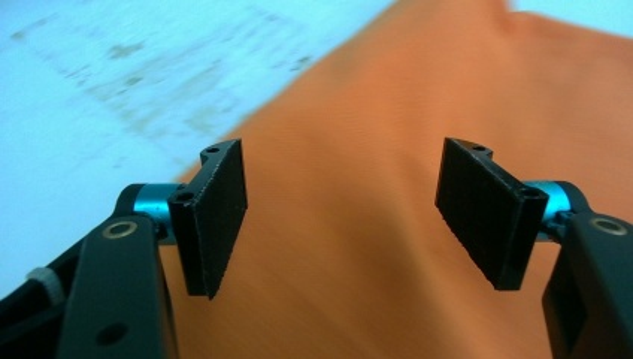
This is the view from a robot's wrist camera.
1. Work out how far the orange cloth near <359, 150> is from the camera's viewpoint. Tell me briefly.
16.3 cm from the camera.
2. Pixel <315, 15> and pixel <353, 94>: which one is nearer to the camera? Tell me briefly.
Pixel <353, 94>.
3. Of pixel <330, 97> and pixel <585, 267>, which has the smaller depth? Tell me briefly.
Pixel <585, 267> sits closer.
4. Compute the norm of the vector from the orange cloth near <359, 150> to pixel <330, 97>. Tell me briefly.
About 3.6 cm.
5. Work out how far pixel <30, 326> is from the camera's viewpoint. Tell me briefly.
Around 5.5 cm.
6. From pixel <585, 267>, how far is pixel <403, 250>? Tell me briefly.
~8.1 cm
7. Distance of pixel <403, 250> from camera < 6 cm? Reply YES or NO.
NO.
